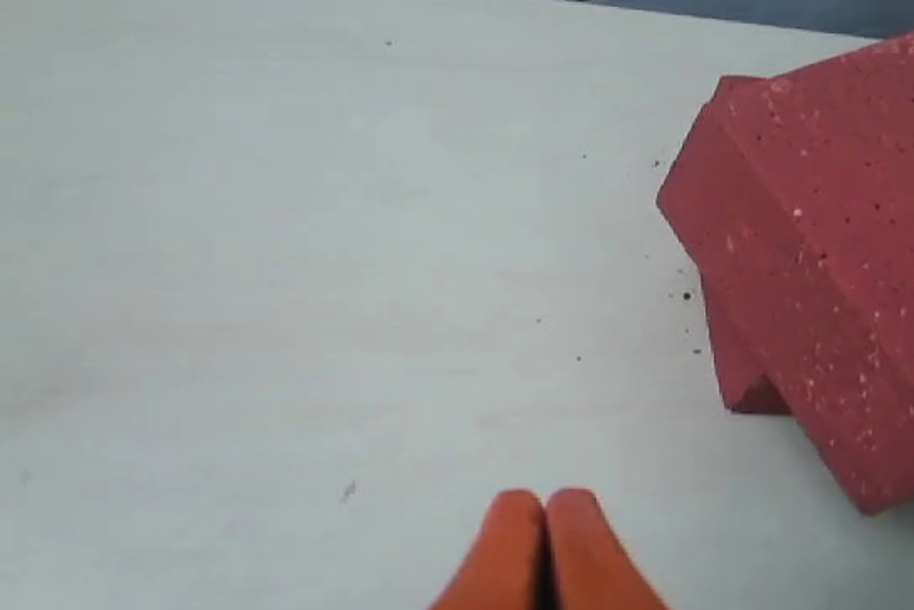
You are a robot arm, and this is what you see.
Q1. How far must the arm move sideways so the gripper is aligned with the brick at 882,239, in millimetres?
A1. Right 89 mm.

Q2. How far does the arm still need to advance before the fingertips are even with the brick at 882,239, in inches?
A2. 4.4 in.

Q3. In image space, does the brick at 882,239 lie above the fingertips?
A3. Yes.

